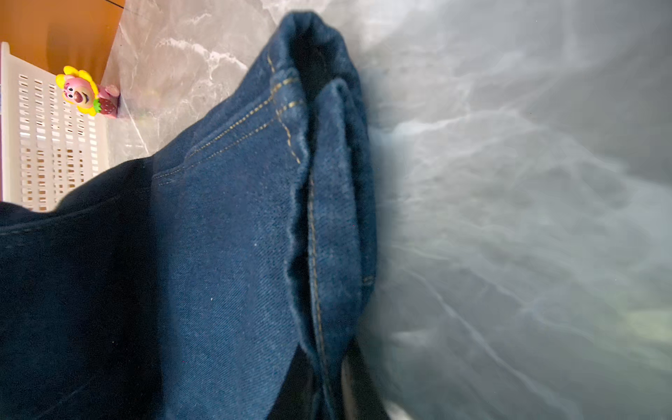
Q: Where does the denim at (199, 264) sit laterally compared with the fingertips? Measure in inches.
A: 3.0 in to the left
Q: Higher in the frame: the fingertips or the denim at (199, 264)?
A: the denim at (199, 264)
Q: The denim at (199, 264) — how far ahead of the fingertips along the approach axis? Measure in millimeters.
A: 53 mm
